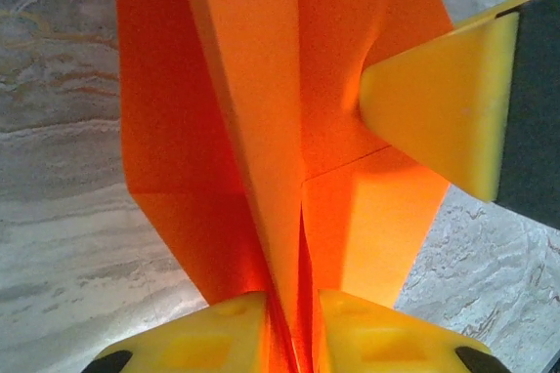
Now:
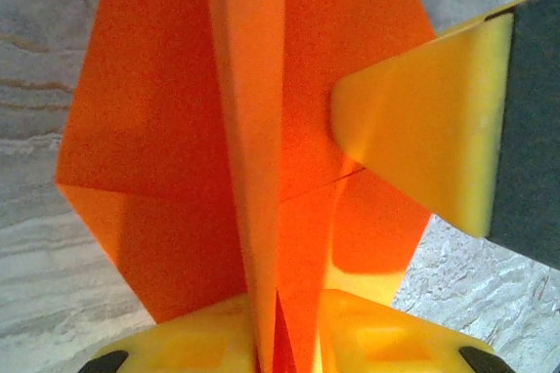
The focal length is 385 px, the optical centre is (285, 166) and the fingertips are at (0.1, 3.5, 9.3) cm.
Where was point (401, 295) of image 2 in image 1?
[410, 271]
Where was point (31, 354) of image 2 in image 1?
[112, 295]
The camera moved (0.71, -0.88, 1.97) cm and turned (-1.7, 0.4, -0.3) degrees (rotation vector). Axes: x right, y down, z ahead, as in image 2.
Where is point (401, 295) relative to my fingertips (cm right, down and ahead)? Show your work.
Match in image 1: (410, 271)
Lens distortion: small
With the camera's turn undone = (410, 271) rotated by (1.7, -0.4, 0.3) degrees = (406, 259)
Shift in y = 259 - 295 = -36 px
Pixels from centre = 259 - 166 = 93 px
Depth = (focal length * move down - pixels from centre * move ahead) / shift = (385 * (-0.88) - 93 * 1.97) / (-36) = (-338.8 - 183.21) / (-36) = -522.01 / (-36) = 14.5 cm
Right of the camera = (x - centre x) * depth / focal length = (401 - 285) * 14.5 / 385 = 4.4 cm
Down from the camera = (y - centre y) * depth / focal length = (295 - 166) * 14.5 / 385 = 4.9 cm
Offset = (right, down, depth) - fingertips = (4.4, 4.9, 14.5) - (0.1, 3.5, 9.3) = (4.3, 1.4, 5.2) cm
Is that point where the fingertips would close? no
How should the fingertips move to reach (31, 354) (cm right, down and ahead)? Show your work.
Match in image 1: (112, 295)
Lens distortion: small
With the camera's turn undone = (112, 295) rotated by (1.7, -0.4, 0.3) degrees = (110, 282)
Shift in x = 110 - 31 = 79 px
Pixels from centre = 110 - 285 = -175 px
Depth = (focal length * move right - pixels from centre * move ahead) / shift = (385 * 0.71 - (-175) * 1.97) / 79 = (273.35 - (-344.75)) / 79 = 618.1 / 79 = 7.8 cm
Right of the camera = (x - centre x) * depth / focal length = (31 - 285) * 7.8 / 385 = -5.1 cm
Down from the camera = (y - centre y) * depth / focal length = (354 - 166) * 7.8 / 385 = 3.8 cm
Offset = (right, down, depth) - fingertips = (-5.1, 3.8, 7.8) - (0.1, 3.5, 9.3) = (-5.2, 0.3, -1.5) cm
Is that point where the fingertips would close? no
